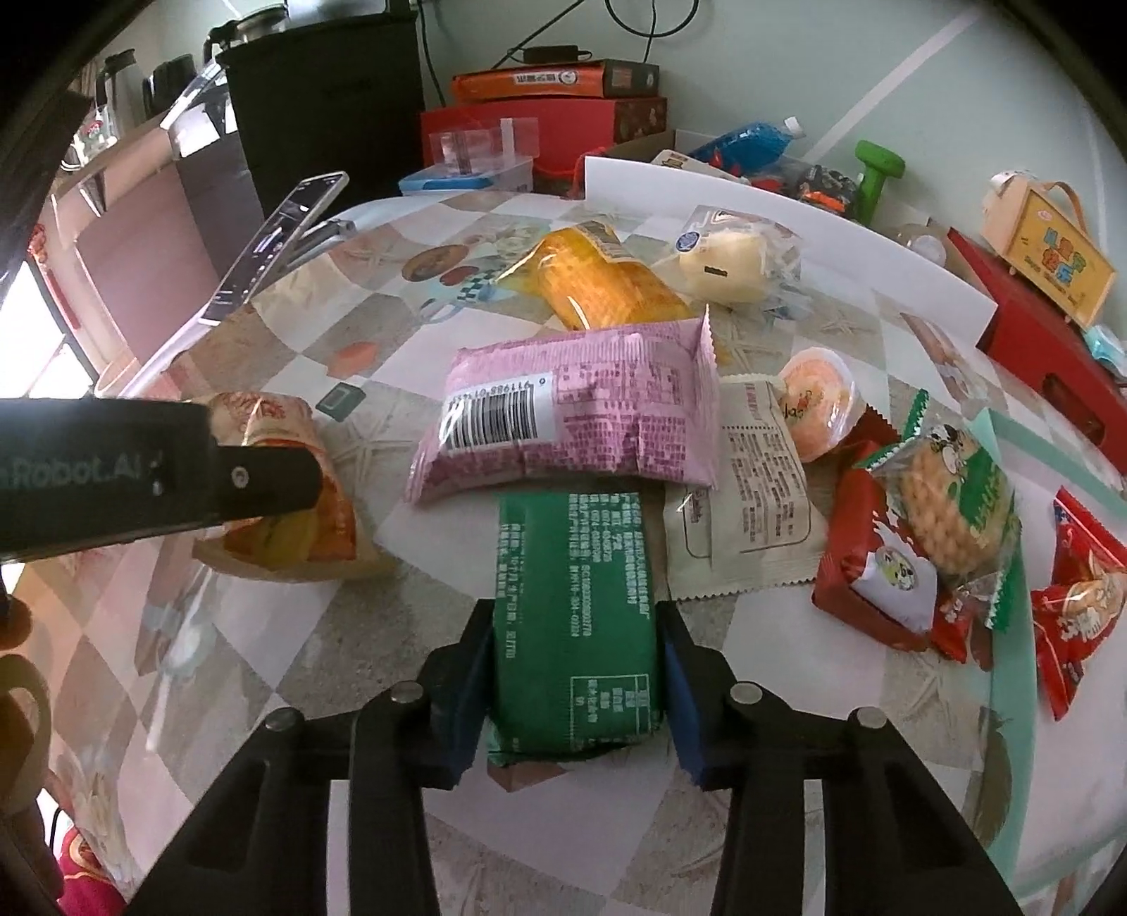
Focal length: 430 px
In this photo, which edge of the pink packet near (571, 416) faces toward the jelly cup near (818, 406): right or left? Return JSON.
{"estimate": "right"}
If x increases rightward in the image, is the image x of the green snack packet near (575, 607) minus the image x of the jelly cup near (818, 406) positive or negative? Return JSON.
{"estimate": "negative"}
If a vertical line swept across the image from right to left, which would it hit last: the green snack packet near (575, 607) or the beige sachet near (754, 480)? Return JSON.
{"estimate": "the green snack packet"}
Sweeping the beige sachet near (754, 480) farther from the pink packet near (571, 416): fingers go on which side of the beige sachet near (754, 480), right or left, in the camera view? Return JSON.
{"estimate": "left"}
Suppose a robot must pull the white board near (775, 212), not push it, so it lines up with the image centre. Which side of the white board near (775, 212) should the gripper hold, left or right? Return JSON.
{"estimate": "left"}
